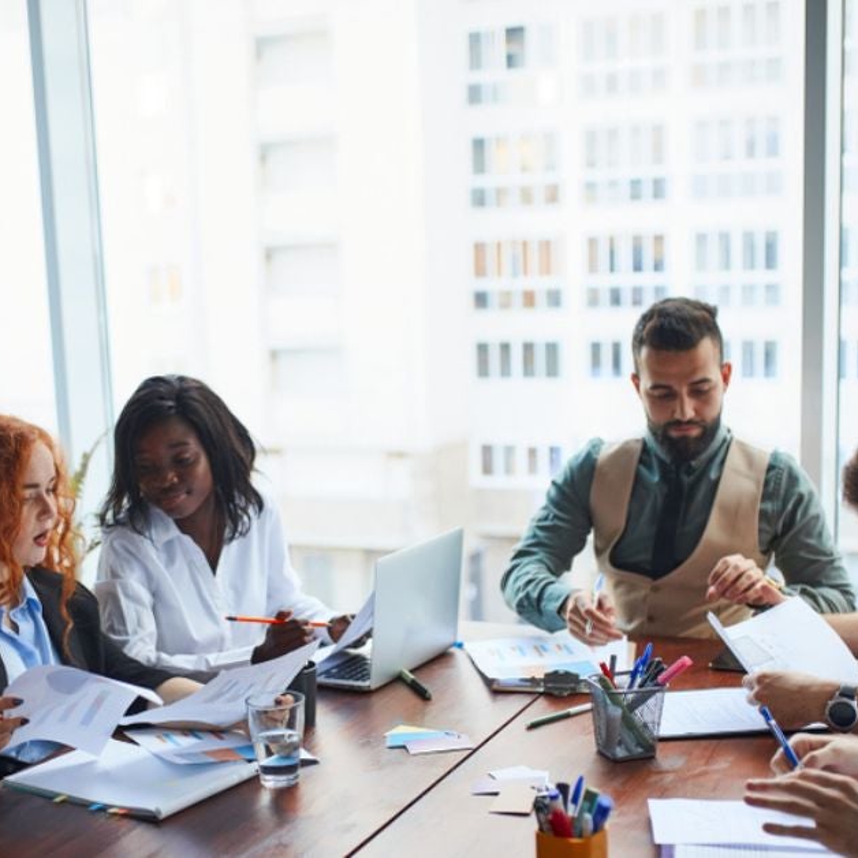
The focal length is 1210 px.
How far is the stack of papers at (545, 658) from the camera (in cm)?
229.9
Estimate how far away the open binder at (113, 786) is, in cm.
174.5
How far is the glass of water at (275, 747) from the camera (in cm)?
175.5
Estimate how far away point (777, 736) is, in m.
1.626
